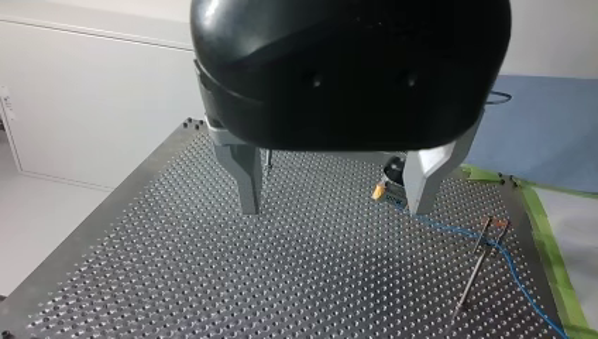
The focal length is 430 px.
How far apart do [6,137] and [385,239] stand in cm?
227.7

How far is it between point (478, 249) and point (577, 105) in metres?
0.891

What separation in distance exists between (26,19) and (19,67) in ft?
0.679

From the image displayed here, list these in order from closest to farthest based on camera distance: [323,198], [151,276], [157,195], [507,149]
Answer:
[151,276] < [157,195] < [323,198] < [507,149]

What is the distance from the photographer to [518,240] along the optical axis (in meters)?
0.817

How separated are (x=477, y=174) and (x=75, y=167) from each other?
1.710m

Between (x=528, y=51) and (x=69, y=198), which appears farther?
(x=69, y=198)

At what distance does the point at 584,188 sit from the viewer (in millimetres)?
1026

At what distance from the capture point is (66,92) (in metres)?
1.725

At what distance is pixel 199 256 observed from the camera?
27.15 inches

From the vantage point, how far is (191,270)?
2.172ft

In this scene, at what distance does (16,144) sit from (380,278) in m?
1.892

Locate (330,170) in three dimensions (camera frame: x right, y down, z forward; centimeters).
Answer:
(6.0, -2.9, 96.0)

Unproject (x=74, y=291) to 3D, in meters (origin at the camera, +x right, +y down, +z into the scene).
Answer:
(-0.322, 0.152, 0.603)

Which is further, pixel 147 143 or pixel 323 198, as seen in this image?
pixel 147 143

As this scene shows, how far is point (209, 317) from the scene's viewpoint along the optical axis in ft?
1.946

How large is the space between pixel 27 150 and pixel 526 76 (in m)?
2.027

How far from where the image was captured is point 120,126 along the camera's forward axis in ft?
5.829

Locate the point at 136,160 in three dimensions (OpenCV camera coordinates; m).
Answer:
(-0.728, -0.098, 1.866)

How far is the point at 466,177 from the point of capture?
3.291 ft

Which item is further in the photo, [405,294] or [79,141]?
[79,141]

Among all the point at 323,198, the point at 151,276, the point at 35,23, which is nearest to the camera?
the point at 151,276

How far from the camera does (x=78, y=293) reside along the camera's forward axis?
23.71 inches
